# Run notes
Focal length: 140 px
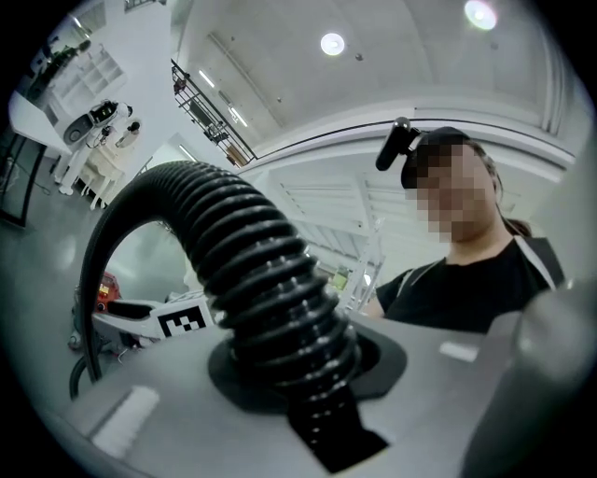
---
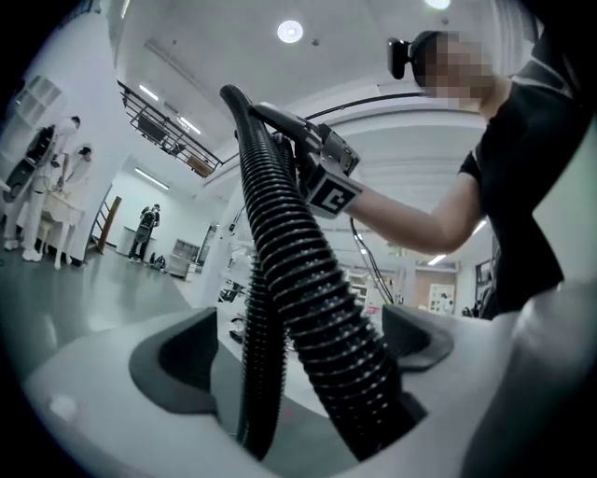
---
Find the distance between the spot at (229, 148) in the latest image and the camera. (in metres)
5.15 m

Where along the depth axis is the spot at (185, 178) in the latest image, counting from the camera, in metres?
3.25 m

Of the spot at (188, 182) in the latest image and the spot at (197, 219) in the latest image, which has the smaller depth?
the spot at (188, 182) in the latest image

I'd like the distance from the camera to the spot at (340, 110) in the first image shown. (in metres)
3.32 m

